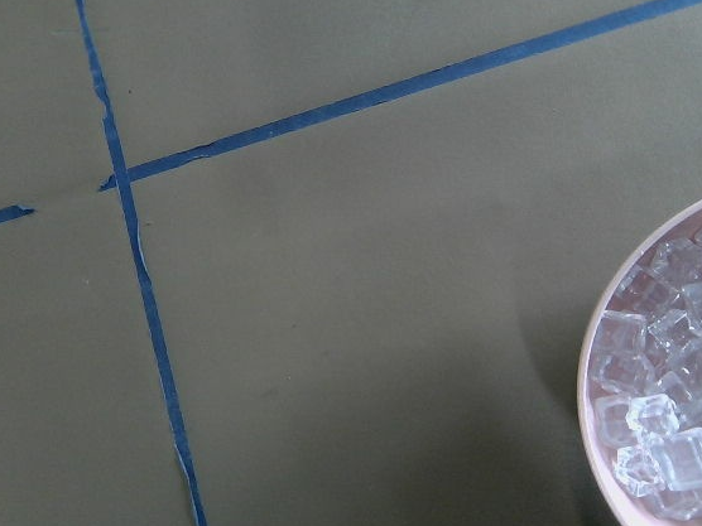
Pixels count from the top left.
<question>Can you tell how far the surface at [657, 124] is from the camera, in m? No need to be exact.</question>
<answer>around 0.35 metres</answer>
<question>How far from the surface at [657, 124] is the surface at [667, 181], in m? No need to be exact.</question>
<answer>around 0.03 metres</answer>
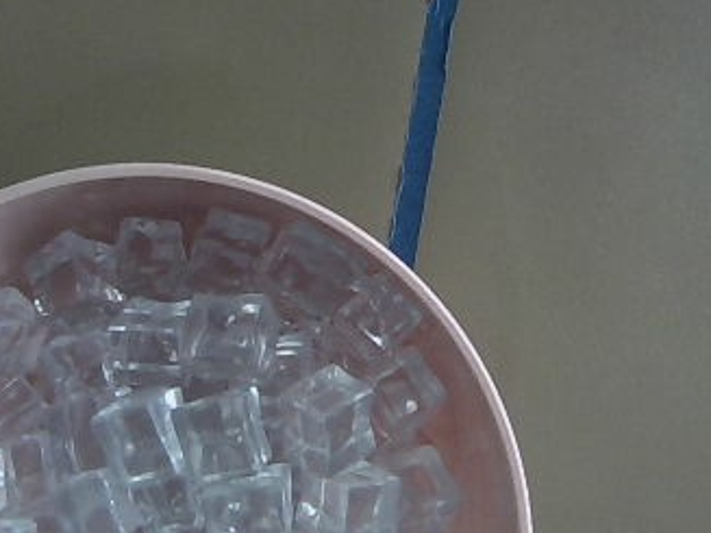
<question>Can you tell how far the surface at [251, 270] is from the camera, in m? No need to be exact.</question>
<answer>around 0.31 metres</answer>
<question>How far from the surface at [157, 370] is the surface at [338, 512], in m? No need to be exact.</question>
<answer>around 0.07 metres</answer>
